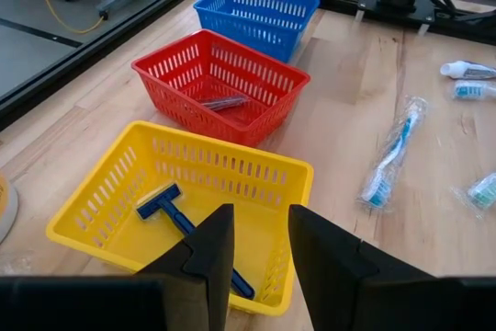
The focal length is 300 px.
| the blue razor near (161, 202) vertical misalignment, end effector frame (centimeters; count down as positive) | 5 |
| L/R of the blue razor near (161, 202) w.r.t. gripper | left |
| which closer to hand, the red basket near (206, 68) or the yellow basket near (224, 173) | yellow basket |
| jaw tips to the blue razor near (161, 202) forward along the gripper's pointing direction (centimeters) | 12 |
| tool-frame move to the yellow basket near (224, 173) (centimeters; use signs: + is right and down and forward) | (-2, 3, 14) |
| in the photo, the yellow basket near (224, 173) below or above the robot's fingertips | above |
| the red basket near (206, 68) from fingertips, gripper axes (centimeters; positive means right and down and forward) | (-5, -5, 30) |
